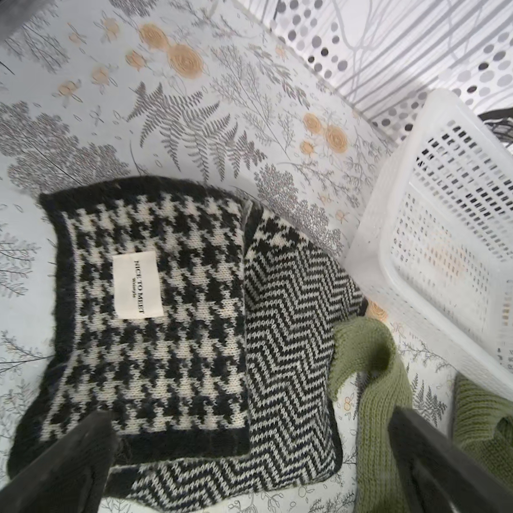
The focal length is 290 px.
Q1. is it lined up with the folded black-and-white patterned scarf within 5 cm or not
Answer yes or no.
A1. No

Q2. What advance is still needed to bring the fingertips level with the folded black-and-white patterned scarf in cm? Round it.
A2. 10 cm

